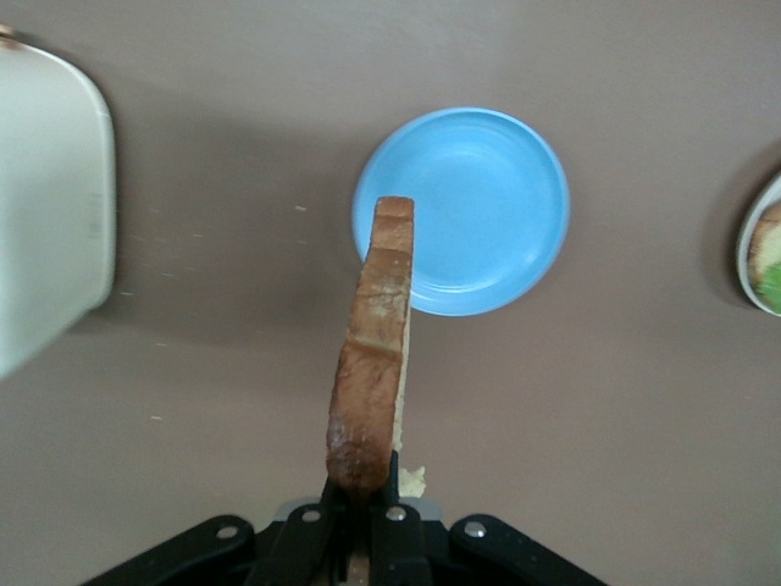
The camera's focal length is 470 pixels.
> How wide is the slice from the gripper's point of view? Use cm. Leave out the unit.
1.8
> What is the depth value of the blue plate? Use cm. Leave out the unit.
45.5
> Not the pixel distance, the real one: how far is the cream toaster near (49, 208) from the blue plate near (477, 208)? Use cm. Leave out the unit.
34.7
